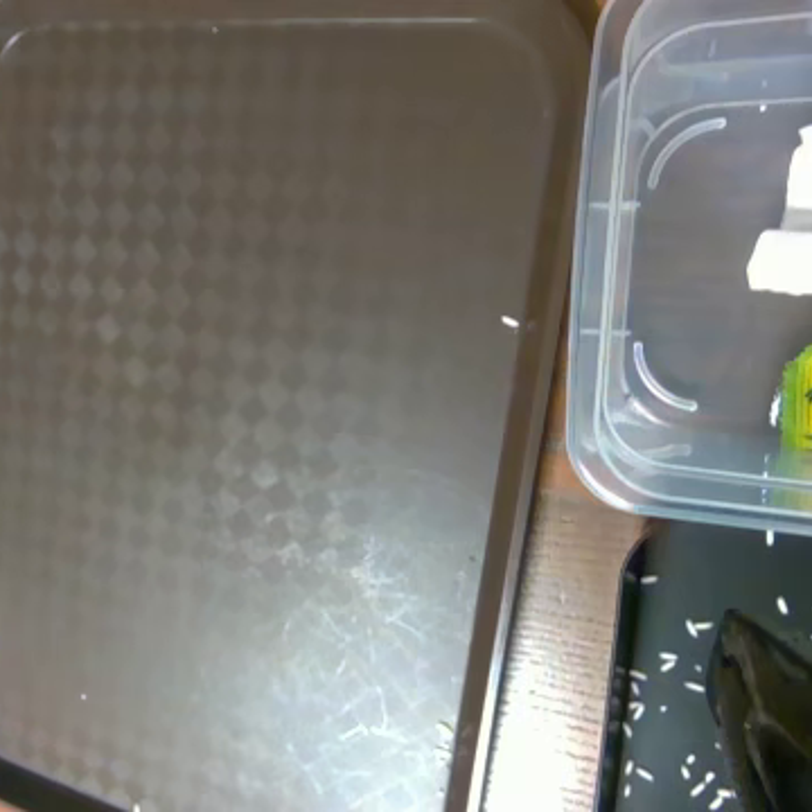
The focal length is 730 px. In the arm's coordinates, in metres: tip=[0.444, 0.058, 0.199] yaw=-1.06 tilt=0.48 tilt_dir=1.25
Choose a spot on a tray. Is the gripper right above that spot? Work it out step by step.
Tray: pixel (251, 246)
Going straight down, the gripper lands at: (512, 454)
Gap right in the picture: about -0.112 m
Gap up in the picture: about 0.084 m
Picture right, in the arm's axes = (cos(yaw), sin(yaw)) = (cos(-1.06), sin(-1.06)) = (0.489, -0.872)
Picture up, in the arm's axes = (-sin(yaw), cos(yaw)) = (0.872, 0.489)
Move = gap right * picture right + gap up * picture up = -0.112 * (0.489, -0.872) + 0.084 * (0.872, 0.489) = (0.018, 0.139) m
New position = tip + move = (0.444, 0.058) + (0.018, 0.139) = (0.462, 0.197) m
Distance to move = sqrt(0.018^2 + 0.139^2) = 0.140 m
Lined up (within 0.02 m)? 0.140 >= 0.02, so no
